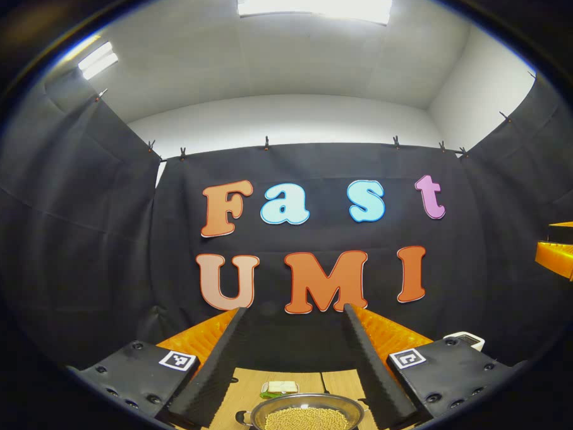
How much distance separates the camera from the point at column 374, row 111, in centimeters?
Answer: approximately 187.4 cm
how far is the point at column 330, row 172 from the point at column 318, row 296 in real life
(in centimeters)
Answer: approximately 61.6 cm
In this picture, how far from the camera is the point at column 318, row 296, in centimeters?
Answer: approximately 69.3 cm
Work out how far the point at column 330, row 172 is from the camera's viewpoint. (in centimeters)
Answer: approximately 90.1 cm
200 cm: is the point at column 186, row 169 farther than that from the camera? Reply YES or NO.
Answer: NO
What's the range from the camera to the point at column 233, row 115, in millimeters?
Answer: approximately 1985 mm
